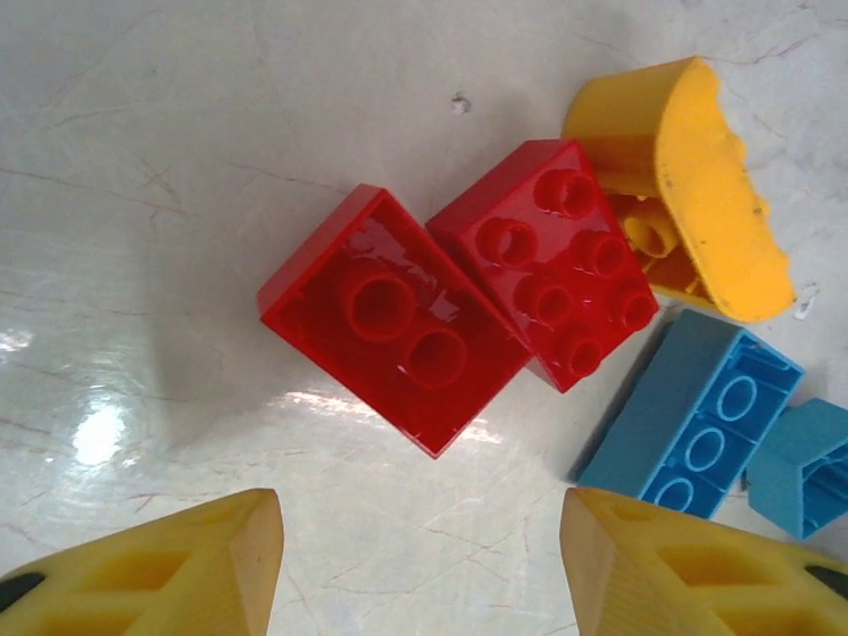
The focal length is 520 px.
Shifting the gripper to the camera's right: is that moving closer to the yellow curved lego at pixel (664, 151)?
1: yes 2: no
1
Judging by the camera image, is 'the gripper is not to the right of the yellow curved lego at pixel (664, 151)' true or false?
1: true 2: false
1
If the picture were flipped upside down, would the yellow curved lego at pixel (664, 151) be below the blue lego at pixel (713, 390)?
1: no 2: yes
2
